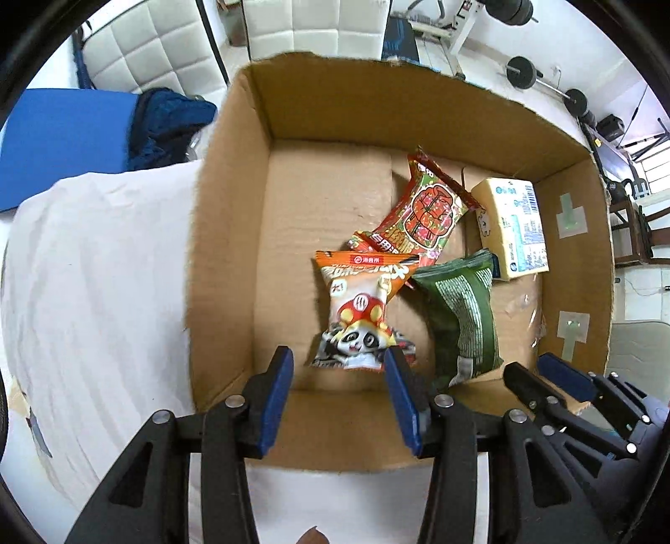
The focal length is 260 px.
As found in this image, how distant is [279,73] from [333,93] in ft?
0.144

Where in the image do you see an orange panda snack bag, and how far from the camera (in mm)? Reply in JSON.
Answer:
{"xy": [364, 306], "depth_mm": 178}

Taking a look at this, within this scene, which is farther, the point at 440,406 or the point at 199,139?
the point at 199,139

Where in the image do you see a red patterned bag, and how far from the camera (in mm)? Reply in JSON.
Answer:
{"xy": [423, 209], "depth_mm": 195}

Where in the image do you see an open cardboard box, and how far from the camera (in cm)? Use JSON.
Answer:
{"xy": [235, 234], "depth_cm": 16.1}

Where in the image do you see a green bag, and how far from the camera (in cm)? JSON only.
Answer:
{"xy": [461, 314], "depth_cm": 18.1}

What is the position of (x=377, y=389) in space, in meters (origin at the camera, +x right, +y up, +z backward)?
(0.035, -0.093, -0.213)

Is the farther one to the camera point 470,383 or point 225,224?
point 470,383

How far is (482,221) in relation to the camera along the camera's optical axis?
0.682 feet

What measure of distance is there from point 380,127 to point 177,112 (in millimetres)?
601

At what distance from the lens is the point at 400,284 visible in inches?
7.26

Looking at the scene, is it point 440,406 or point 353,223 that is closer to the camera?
point 440,406

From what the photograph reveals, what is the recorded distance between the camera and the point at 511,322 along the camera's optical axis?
0.736 ft

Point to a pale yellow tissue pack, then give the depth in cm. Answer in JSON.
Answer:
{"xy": [511, 226], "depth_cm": 18.0}

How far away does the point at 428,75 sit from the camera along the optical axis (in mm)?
122

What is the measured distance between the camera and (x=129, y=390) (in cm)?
19.8

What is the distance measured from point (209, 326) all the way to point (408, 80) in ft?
0.666

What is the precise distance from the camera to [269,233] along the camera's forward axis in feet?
0.702

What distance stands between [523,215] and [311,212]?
0.193 meters

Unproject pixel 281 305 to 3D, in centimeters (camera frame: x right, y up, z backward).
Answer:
(-4.7, -1.8, -21.3)

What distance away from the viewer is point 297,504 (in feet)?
0.673

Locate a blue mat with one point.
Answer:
(63,142)

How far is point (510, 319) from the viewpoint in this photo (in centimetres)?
22.5
